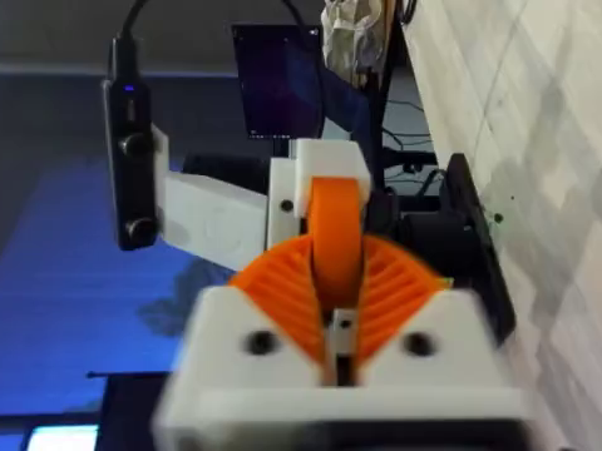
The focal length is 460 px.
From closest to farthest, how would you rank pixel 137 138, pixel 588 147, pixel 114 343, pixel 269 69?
pixel 588 147 → pixel 137 138 → pixel 269 69 → pixel 114 343

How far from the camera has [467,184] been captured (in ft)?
1.465

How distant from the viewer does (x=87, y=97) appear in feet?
11.247

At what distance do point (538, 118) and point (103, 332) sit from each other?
2.594 metres

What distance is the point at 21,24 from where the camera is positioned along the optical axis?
10.495 feet

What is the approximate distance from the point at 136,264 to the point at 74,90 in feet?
5.153

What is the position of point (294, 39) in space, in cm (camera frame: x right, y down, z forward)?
(-2.6, -73.6, 180.3)

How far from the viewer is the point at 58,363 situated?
95.01 inches

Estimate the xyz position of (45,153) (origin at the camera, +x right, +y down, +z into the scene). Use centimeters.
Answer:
(-166.4, -47.3, 309.9)

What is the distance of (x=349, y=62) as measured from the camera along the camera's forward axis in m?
1.505

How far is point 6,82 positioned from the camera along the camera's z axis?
3394 mm

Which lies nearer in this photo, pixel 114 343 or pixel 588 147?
pixel 588 147

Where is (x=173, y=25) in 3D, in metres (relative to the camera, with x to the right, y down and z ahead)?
(-0.899, -1.422, 3.292)

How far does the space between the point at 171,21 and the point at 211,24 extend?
276 millimetres

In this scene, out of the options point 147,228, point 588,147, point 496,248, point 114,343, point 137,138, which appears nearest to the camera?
point 588,147

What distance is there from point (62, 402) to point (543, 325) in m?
2.538

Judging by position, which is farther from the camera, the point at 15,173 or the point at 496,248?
the point at 15,173

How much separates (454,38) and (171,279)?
2447mm

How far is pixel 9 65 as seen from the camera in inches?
135.69

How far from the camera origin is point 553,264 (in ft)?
1.002

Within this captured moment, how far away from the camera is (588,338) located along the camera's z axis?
0.879ft

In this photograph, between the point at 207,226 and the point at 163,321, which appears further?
the point at 163,321

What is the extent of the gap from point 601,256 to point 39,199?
10.474ft
